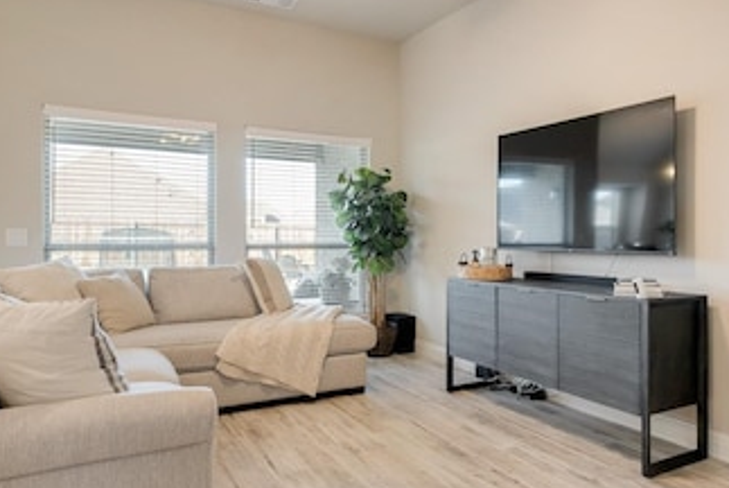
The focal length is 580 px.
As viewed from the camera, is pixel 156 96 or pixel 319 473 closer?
pixel 319 473

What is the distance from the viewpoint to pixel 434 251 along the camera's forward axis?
210 inches

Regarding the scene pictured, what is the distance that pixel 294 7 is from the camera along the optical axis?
512 centimetres

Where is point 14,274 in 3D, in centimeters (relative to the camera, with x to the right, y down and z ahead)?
(-209, 17, 388)

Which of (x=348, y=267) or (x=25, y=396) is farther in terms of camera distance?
(x=348, y=267)

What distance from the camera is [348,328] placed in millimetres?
4280

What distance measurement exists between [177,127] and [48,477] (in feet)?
12.2

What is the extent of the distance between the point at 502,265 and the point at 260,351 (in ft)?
5.73

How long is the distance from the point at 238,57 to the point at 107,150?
1.34 metres

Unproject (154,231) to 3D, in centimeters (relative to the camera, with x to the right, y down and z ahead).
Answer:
(-171, -12, 515)

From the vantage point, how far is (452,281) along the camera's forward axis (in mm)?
4147

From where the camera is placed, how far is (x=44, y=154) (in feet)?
15.7

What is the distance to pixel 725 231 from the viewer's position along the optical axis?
271 cm

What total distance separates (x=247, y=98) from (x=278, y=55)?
52 cm

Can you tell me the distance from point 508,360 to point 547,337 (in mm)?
387

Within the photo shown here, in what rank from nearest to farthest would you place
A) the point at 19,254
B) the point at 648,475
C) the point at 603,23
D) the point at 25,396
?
the point at 25,396 < the point at 648,475 < the point at 603,23 < the point at 19,254

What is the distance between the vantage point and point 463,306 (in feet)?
13.2

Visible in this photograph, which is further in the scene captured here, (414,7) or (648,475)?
(414,7)

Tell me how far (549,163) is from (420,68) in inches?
91.3

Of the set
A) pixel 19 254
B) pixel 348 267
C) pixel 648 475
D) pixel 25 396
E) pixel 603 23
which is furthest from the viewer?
pixel 348 267

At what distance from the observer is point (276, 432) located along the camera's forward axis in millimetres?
3549

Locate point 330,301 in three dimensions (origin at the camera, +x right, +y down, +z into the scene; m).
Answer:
(-0.28, 0.56, 5.84)

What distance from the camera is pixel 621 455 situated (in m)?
2.90
